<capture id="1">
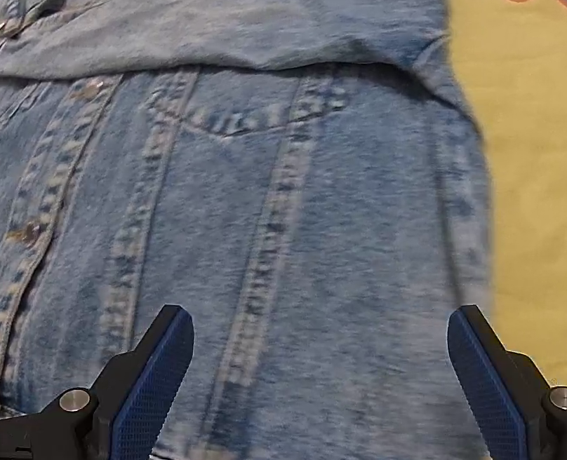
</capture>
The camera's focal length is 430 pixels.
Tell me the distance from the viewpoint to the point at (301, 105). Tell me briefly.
That's 22.5 centimeters.
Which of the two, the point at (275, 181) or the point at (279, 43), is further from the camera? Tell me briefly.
The farther one is the point at (279, 43).
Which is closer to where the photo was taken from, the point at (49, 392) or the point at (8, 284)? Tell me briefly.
It looks like the point at (49, 392) is nearer.
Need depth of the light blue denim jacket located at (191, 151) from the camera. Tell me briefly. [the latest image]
It's 21.9 centimeters away.
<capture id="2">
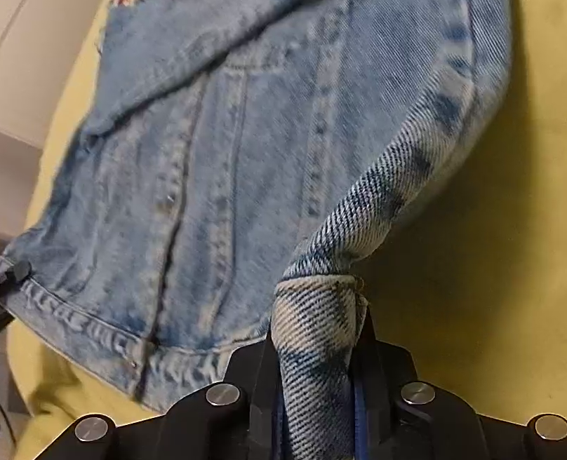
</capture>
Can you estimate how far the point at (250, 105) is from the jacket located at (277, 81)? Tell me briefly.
It's about 2.3 centimeters.
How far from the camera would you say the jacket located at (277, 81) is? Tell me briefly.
22.9 centimeters from the camera.
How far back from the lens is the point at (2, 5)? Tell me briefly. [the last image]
Approximately 108.6 centimeters.
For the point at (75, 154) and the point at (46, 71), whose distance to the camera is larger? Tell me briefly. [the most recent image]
Looks like the point at (46, 71).
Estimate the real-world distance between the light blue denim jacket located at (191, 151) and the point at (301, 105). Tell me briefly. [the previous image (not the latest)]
About 6.3 centimeters.
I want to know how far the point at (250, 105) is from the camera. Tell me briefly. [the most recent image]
Its depth is about 24.2 centimeters.
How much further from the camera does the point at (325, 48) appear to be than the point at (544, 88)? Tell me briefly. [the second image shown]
Just about 8.3 centimeters.
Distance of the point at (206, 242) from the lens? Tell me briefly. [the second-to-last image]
It's about 19.6 centimeters away.
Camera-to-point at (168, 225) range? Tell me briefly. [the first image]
Close to 20.2 centimeters.
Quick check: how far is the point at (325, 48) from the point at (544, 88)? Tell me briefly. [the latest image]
Looks like 11.7 centimeters.
